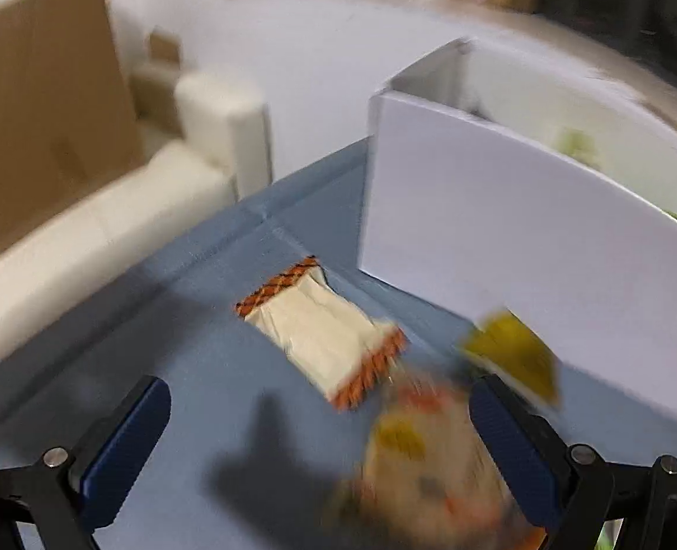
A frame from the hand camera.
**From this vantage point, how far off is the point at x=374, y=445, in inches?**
6

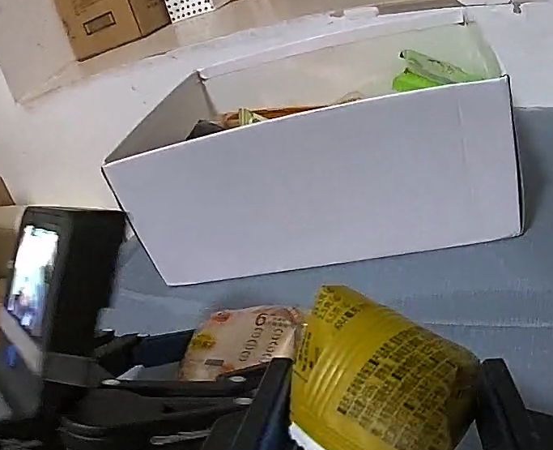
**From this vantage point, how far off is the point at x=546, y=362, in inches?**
9

